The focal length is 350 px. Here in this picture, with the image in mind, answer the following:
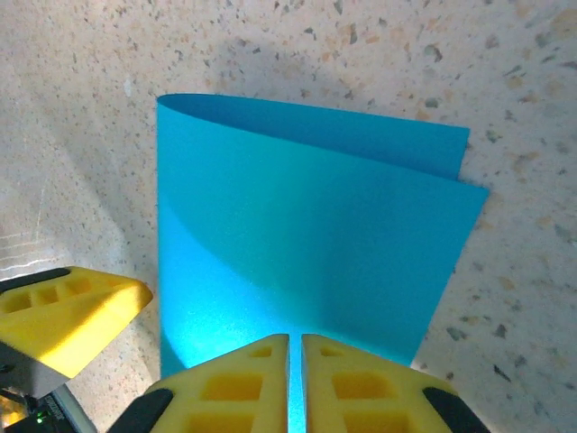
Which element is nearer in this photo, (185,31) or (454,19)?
(454,19)

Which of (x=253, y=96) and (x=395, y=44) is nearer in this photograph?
(x=395, y=44)

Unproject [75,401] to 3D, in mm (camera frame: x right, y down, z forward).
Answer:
(-212, 179, 345)

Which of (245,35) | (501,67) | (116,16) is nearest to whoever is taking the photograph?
(501,67)

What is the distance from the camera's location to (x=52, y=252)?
0.302 meters

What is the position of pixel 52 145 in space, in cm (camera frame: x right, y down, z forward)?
(-17.2, -5.4, 25.4)

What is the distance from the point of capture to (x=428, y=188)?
0.259 ft

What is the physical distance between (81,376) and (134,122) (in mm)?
260

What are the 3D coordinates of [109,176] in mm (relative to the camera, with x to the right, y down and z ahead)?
(-102, -25, 198)

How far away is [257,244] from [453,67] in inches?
2.48

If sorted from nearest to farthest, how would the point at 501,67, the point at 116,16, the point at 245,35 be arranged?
the point at 501,67
the point at 245,35
the point at 116,16

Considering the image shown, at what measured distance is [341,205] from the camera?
87 millimetres

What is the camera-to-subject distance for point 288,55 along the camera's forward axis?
103 millimetres

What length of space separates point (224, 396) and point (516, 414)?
66 millimetres

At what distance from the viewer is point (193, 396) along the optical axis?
0.063 m

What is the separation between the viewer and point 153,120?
0.516ft

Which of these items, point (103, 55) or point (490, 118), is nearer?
point (490, 118)

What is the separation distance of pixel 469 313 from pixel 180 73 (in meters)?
0.129

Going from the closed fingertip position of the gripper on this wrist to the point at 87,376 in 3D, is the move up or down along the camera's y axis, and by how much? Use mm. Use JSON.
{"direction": "down", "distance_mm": 100}

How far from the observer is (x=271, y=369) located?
0.234 ft

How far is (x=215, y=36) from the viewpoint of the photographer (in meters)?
0.122

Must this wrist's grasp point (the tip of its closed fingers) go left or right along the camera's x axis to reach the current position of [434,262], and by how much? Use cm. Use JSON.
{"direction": "right", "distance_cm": 3.3}

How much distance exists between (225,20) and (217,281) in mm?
86

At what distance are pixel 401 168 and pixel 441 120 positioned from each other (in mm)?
14

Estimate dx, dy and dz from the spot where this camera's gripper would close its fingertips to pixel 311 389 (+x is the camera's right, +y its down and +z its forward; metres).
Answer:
(0.003, -0.004, -0.029)

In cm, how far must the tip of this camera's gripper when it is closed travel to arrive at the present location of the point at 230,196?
4.5

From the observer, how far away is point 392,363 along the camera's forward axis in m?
0.073
